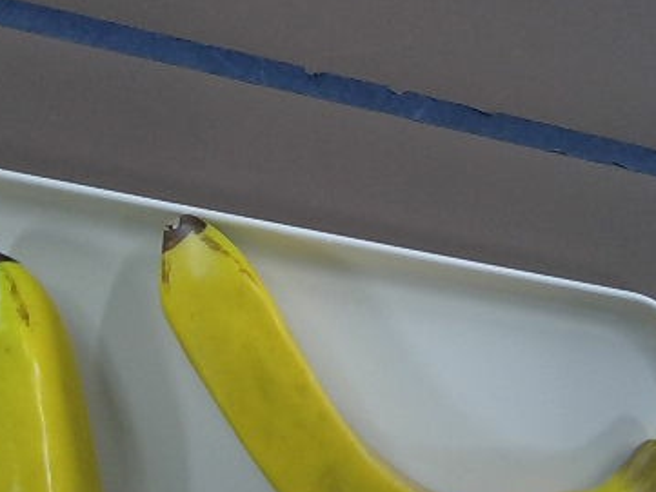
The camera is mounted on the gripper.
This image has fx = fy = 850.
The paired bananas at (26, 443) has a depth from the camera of 0.25 metres.
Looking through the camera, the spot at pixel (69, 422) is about 0.26 metres away.
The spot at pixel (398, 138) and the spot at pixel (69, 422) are 0.14 metres apart.
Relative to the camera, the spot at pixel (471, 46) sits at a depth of 0.30 metres.
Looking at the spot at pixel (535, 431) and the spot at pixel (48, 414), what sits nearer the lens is the spot at pixel (48, 414).
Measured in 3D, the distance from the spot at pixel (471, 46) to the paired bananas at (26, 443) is 0.20 metres.
